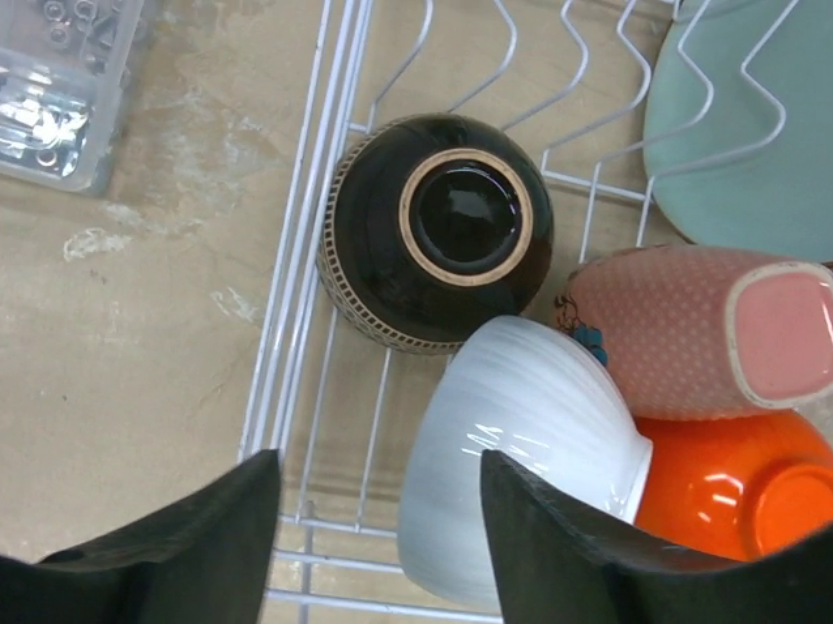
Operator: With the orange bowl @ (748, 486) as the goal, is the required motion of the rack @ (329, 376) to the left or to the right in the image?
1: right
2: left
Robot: 1: right
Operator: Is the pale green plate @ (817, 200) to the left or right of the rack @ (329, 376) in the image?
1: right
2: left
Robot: 1: right
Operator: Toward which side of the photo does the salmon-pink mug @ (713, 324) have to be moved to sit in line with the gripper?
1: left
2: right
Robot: 1: left
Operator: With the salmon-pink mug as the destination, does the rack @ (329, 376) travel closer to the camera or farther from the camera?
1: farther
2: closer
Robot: 2: closer
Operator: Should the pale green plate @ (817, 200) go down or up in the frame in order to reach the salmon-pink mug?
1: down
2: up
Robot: 1: down
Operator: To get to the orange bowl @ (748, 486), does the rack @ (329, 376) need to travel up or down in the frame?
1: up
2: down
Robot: 2: down
